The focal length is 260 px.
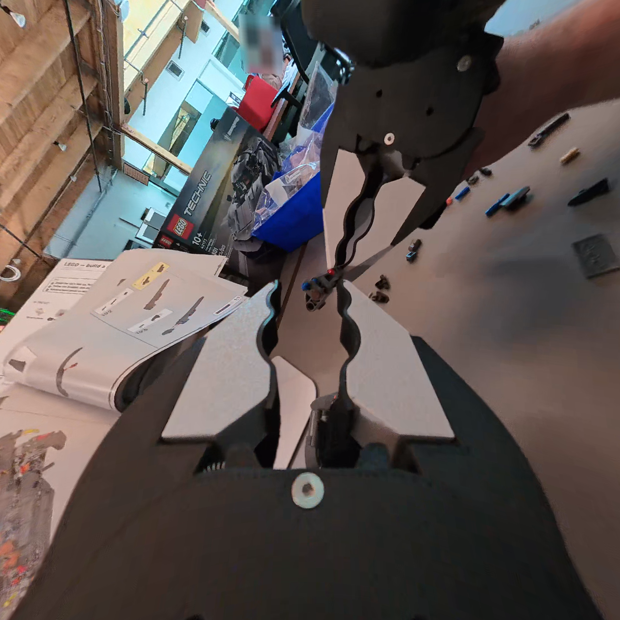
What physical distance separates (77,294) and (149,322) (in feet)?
0.569

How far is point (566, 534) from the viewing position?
14.6 centimetres

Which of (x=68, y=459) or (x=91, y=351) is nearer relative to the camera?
(x=68, y=459)

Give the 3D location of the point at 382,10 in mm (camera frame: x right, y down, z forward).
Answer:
(19, -81, 70)

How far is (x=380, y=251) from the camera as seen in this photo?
18.7 centimetres

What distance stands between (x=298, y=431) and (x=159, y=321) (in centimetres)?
23.2

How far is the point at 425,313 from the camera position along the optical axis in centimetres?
27.5

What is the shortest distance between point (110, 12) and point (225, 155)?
5.284 metres

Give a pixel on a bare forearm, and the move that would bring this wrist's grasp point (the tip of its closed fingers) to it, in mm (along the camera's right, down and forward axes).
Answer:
(553, 67), offset (142, -126, 0)

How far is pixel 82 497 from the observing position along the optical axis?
0.170ft

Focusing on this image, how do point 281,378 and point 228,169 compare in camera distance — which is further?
point 228,169

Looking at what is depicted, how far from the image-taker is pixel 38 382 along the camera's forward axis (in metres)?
0.288

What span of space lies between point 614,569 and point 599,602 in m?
0.018

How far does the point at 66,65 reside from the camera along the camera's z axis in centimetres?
395.1

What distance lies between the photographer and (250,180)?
0.626m

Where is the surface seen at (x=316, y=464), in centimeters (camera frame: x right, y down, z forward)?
(0.6, 14.4, 24.2)

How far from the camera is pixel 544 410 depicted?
174mm

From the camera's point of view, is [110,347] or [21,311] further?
[21,311]
